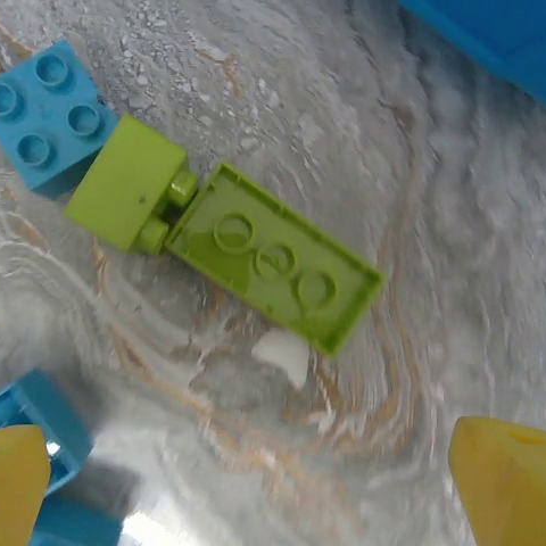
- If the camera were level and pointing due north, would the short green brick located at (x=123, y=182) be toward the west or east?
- west
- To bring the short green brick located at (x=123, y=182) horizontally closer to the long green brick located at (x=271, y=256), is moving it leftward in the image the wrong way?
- yes
